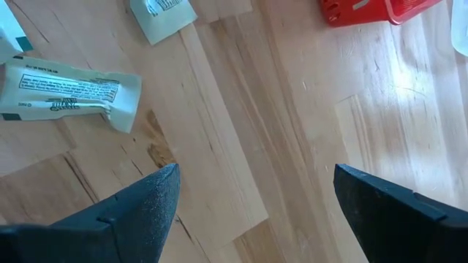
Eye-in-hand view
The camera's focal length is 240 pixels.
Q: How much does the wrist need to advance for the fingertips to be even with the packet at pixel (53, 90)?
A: 24 millimeters
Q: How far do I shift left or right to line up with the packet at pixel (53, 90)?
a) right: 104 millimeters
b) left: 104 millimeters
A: b
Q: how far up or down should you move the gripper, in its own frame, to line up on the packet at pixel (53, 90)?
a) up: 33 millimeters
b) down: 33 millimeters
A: a
